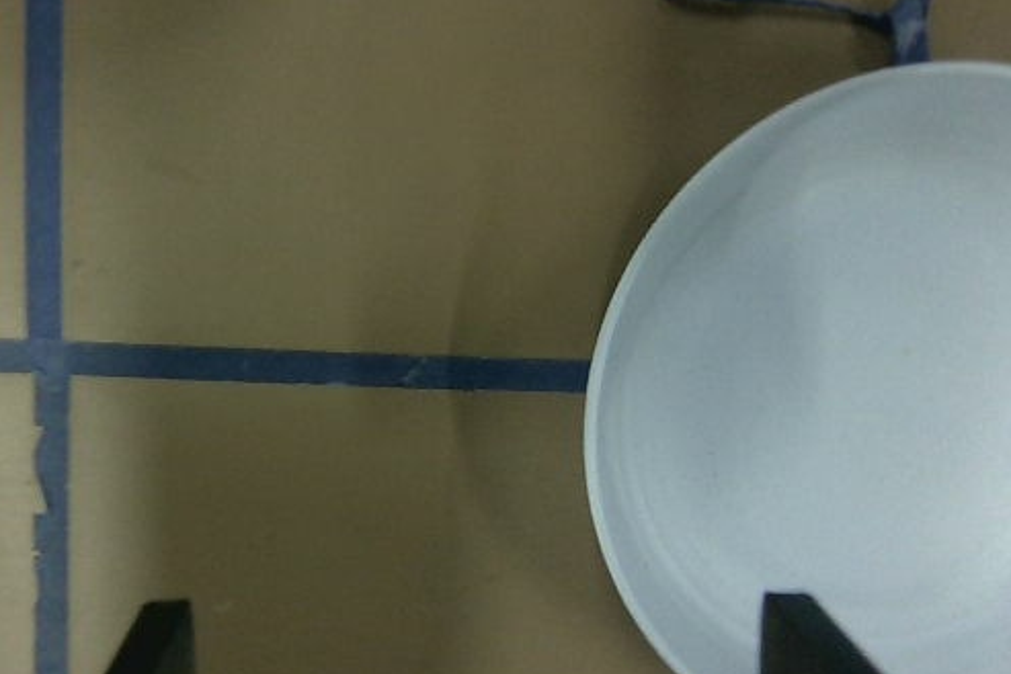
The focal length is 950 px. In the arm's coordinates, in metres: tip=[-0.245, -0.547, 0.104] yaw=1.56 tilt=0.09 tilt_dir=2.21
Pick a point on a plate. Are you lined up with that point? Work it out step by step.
Plate: at (817, 386)
Spot straight below the gripper: (412, 450)
Error right in the picture ≈ 0.122 m
Error up in the picture ≈ 0.015 m
Picture right, in the arm's axes = (cos(yaw), sin(yaw)) = (cos(1.56), sin(1.56)) = (0.011, 1.000)
Picture up, in the arm's axes = (-sin(yaw), cos(yaw)) = (-1.000, 0.011)
Move = error right * picture right + error up * picture up = 0.122 * (0.011, 1.000) + 0.015 * (-1.000, 0.011) = (-0.014, 0.122) m
New position = tip + move = (-0.245, -0.547) + (-0.014, 0.122) = (-0.259, -0.425) m
Length of the move = sqrt((-0.014)^2 + 0.122^2) = 0.123 m
Lined up (within 0.02 m)? 0.123 >= 0.02, so no
